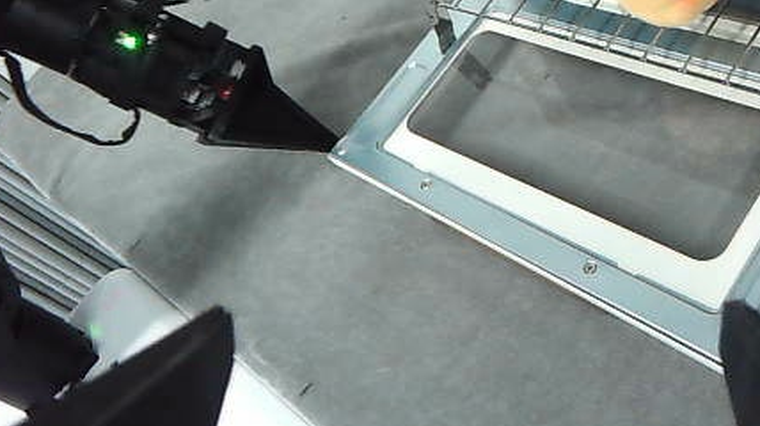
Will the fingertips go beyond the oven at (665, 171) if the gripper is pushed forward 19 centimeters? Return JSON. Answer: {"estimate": false}
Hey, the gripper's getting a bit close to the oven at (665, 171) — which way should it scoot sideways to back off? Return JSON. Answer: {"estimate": "left"}
